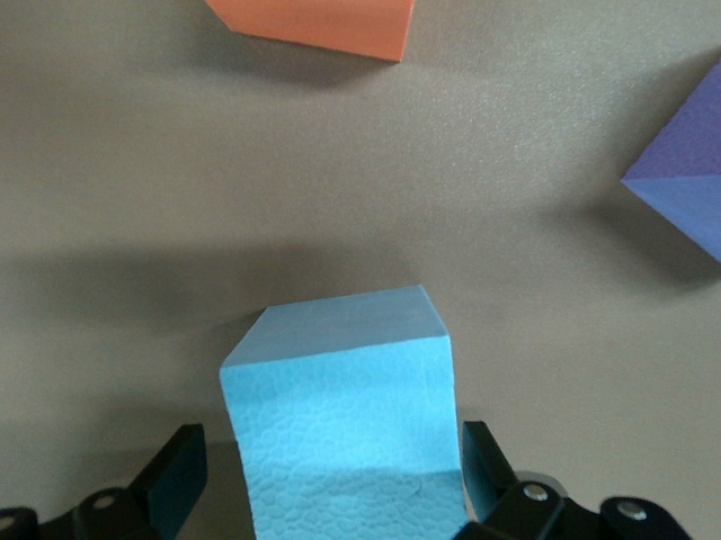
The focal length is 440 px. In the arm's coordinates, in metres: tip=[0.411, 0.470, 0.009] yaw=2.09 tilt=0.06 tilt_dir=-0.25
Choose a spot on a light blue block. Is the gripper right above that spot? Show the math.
Light blue block: pixel (344, 417)
Where the gripper would land: (334, 430)
Offset right in the image ≈ 0.007 m
Offset up in the image ≈ 0.031 m
Image right, in the arm's axes = (cos(yaw), sin(yaw)) = (cos(2.09), sin(2.09)) = (-0.496, 0.868)
Image up, in the arm's axes = (-sin(yaw), cos(yaw)) = (-0.868, -0.496)
Move = offset right × image right + offset up × image up = 0.007 × (-0.496, 0.868) + 0.031 × (-0.868, -0.496) = (-0.030, -0.009) m
Goal = tip + move = (0.411, 0.470) + (-0.030, -0.009) = (0.381, 0.461) m
Distance to move = √((-0.030)² + (-0.009)²) = 0.031 m
Lined up (within 0.02 m)? 0.031 ≥ 0.02, so no
